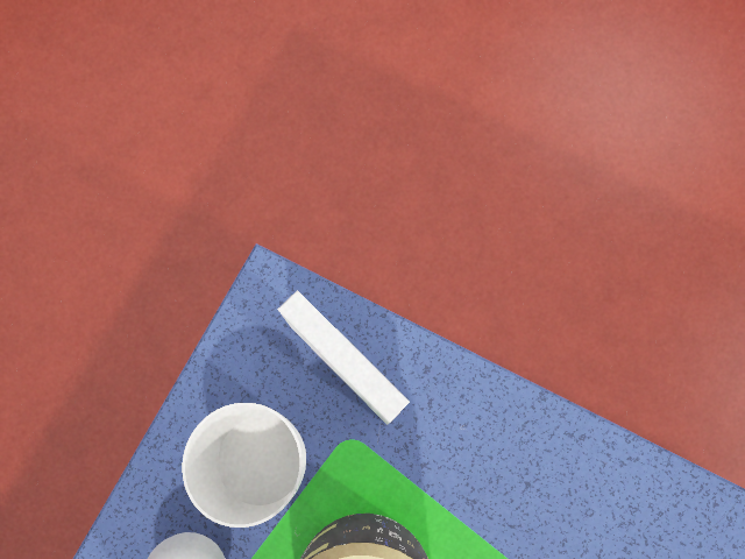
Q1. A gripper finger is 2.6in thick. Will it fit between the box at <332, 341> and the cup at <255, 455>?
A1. No

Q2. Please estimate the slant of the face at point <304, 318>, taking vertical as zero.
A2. 90 degrees

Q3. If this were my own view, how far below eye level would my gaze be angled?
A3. 76 degrees

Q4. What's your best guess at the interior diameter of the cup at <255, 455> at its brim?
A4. 2.2in

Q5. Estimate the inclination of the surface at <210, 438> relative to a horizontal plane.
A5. 86 degrees

